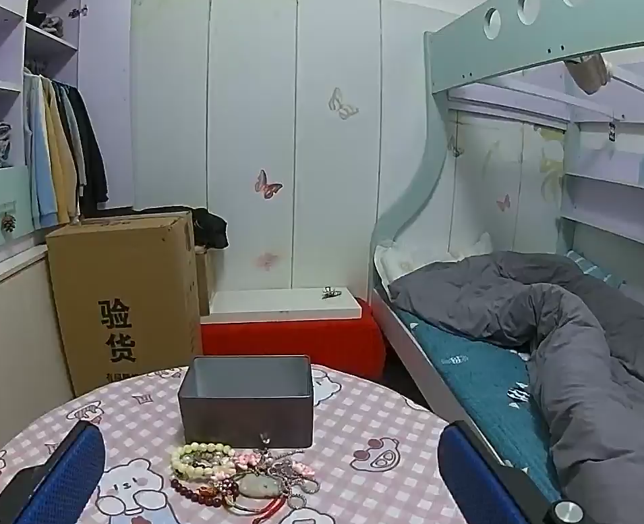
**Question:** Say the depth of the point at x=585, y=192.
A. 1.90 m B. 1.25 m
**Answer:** A. 1.90 m

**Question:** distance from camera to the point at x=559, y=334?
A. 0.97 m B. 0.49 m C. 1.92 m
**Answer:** A. 0.97 m

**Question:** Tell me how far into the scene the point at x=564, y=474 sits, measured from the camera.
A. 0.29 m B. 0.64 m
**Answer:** B. 0.64 m

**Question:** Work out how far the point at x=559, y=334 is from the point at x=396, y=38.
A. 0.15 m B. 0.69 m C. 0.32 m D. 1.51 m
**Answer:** D. 1.51 m

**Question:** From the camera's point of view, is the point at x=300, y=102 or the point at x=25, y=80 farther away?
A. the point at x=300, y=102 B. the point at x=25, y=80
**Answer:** A. the point at x=300, y=102

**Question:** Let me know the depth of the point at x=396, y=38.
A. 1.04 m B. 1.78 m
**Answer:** B. 1.78 m

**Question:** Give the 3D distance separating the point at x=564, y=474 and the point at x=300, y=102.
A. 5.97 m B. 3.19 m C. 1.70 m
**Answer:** C. 1.70 m

